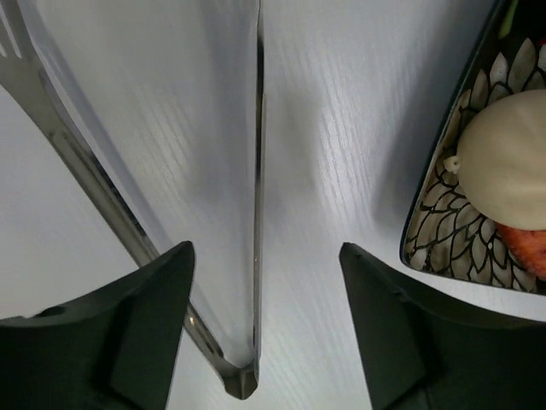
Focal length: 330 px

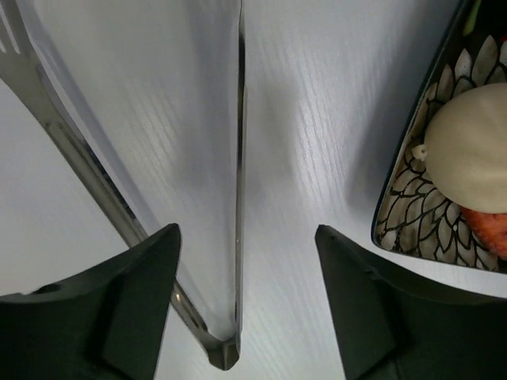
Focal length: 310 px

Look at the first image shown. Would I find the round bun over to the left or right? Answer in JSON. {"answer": "right"}
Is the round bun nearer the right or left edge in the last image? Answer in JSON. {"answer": "right"}
